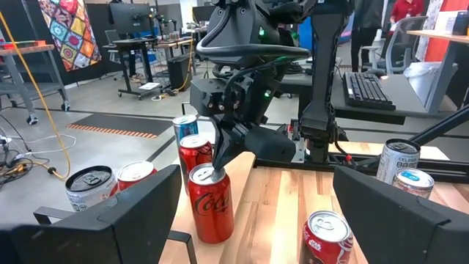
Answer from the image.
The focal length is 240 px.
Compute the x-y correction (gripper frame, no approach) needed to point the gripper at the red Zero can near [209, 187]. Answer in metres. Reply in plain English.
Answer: The alignment correction needed for the red Zero can near [209, 187] in the end effector's frame is 0.051 metres left and 0.134 metres down.
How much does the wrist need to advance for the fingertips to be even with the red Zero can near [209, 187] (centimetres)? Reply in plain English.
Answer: The fingertips would draw even with the red Zero can near [209, 187] after a forward move of 20.1 centimetres.
